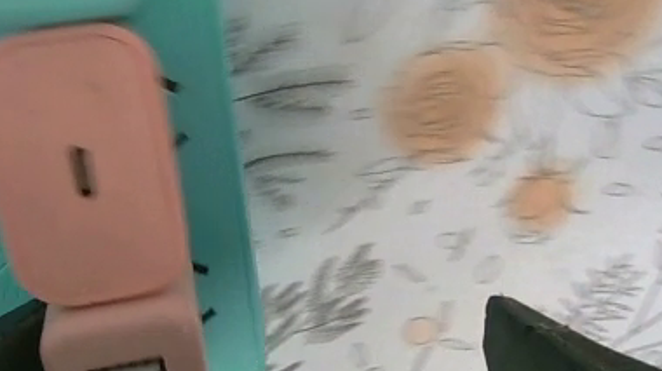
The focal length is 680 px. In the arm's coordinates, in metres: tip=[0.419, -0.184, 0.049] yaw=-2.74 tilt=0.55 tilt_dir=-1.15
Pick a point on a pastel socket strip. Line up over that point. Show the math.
Pastel socket strip: at (79, 176)
Spot straight below the gripper: (280, 244)
Error right in the picture ~ -0.026 m
Error up in the picture ~ 0.040 m
Picture right, in the arm's axes = (cos(yaw), sin(yaw)) = (cos(-2.74), sin(-2.74)) = (-0.920, -0.391)
Picture up, in the arm's axes = (-sin(yaw), cos(yaw)) = (0.391, -0.920)
Move = error right * picture right + error up * picture up = -0.026 * (-0.920, -0.391) + 0.040 * (0.391, -0.920) = (0.040, -0.027) m
New position = tip + move = (0.419, -0.184) + (0.040, -0.027) = (0.459, -0.211) m
Length of the move = sqrt(0.040**2 + (-0.027)**2) = 0.048 m
Lined up already (within 0.02 m)? 0.048 >= 0.02, so no
